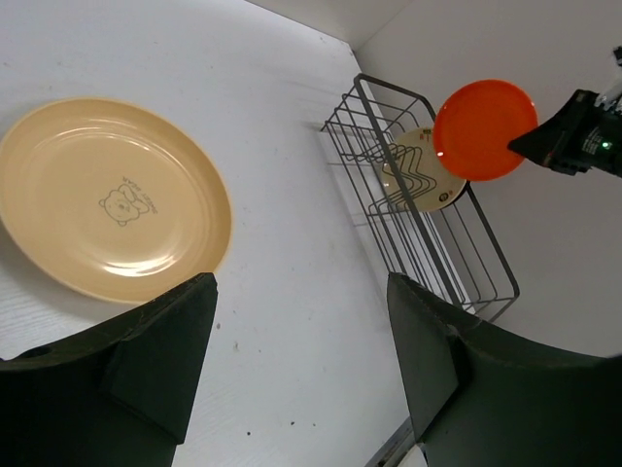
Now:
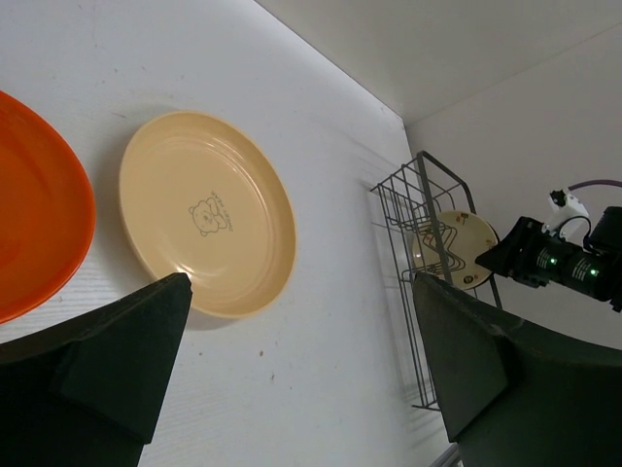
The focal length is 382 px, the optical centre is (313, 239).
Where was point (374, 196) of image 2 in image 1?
[325, 134]
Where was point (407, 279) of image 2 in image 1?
[375, 213]
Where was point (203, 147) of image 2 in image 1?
[101, 133]
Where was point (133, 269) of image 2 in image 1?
[44, 282]
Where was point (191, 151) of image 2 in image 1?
[87, 141]
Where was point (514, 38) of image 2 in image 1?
out of view
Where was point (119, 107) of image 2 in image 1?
out of view
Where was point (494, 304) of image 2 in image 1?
[479, 214]
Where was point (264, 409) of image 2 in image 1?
[233, 377]
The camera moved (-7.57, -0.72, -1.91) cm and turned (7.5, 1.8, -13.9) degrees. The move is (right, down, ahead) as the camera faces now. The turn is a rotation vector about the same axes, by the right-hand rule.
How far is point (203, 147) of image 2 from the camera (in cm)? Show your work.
In image 1: (101, 133)
Lens distortion: small
Corrected for the turn = (101, 133) rotated by (-7.5, -1.8, 13.9) degrees = (118, 136)
Parallax in x = 118 - 203 = -85 px
Pixels from centre = 118 - 313 = -195 px
Depth = (focal length × move right - pixels from centre × move ahead) / parallax = (382 × (-7.57) - (-195) × (-1.91)) / (-85) = (-2891.74 - 372.45) / (-85) = -3264.19 / (-85) = 38.4 cm
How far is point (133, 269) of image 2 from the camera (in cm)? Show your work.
In image 1: (44, 282)
Lens distortion: small
Corrected for the turn = (44, 282) rotated by (-7.5, -1.8, 13.9) degrees = (14, 264)
Parallax in x = 14 - 133 = -119 px
Pixels from centre = 14 - 313 = -299 px
Depth = (focal length × move right - pixels from centre × move ahead) / parallax = (382 × (-7.57) - (-299) × (-1.91)) / (-119) = (-2891.74 - 571.09) / (-119) = -3462.83 / (-119) = 29.1 cm
